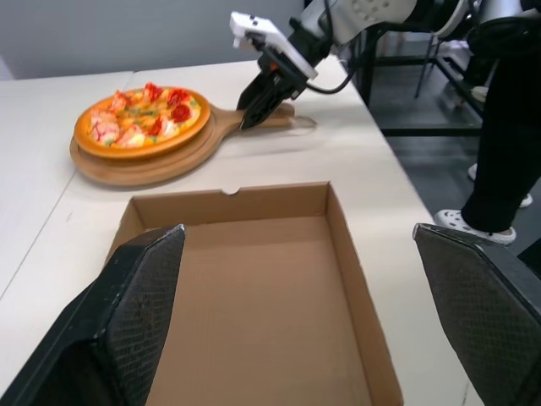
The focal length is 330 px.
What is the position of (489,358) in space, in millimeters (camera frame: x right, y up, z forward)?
(45, -32, 68)

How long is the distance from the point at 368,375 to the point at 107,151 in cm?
33.0

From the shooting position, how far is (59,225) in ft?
1.09

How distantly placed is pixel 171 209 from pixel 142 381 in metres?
0.25

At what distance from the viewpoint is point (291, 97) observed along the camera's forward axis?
1.324ft

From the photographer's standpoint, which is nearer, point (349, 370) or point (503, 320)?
point (503, 320)

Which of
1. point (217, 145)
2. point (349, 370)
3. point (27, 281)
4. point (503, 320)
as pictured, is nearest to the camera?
point (503, 320)

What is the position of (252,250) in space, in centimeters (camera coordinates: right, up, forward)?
(-1.6, -4.1, 29.2)

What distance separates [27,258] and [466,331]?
35.6 centimetres

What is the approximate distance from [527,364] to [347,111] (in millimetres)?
440

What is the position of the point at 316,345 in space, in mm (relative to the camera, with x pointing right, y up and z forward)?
(31, -98, 229)

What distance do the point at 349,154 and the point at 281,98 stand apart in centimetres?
10.4

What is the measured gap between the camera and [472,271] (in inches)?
2.86

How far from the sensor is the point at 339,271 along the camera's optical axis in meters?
0.27

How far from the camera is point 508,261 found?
2.68 inches

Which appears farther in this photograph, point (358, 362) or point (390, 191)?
point (390, 191)

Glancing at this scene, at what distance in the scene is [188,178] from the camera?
36.8 centimetres

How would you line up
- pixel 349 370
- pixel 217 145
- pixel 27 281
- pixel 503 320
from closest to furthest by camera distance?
pixel 503 320, pixel 349 370, pixel 27 281, pixel 217 145

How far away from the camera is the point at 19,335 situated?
251mm

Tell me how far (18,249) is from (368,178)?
0.36m

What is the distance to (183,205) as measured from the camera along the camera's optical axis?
30.3cm

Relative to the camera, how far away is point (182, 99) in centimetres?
42.0

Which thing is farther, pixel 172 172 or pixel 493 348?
pixel 172 172
